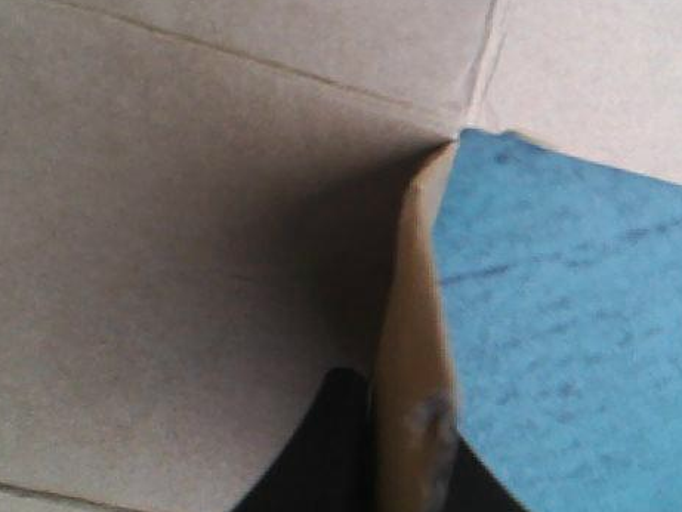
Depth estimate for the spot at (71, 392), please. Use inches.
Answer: About 6.6in from the camera.
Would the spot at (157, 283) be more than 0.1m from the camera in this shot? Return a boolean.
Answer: True
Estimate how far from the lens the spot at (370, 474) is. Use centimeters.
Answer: Roughly 10.4cm from the viewpoint.
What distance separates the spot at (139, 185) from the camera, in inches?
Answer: Somewhere near 6.1in.
